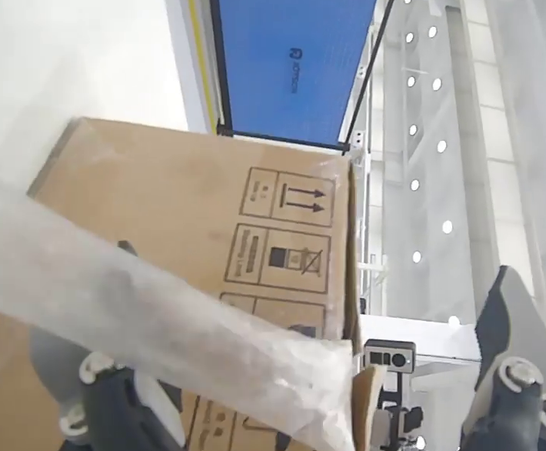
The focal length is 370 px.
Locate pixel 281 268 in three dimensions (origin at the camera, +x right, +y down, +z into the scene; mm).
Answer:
(4, 20, 176)

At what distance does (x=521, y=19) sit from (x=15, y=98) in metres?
7.218

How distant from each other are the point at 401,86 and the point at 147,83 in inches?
303.49

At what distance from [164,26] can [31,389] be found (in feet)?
1.009

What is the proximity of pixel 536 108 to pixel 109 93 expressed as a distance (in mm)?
6523

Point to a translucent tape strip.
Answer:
[164,309]

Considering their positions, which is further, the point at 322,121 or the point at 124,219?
the point at 322,121

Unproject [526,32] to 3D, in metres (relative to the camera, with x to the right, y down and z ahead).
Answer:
(3.849, -2.981, 5.284)

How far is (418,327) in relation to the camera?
547.2cm

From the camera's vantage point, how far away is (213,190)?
200 mm

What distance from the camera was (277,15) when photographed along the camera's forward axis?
7.365ft

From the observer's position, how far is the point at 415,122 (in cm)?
701.9

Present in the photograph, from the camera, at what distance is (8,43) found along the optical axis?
0.176 metres

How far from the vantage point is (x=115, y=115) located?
27.5 centimetres

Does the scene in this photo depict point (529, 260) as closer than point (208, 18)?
No

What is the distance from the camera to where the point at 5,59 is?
0.575ft

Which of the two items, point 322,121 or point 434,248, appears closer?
point 322,121

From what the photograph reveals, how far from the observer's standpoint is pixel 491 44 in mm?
5787
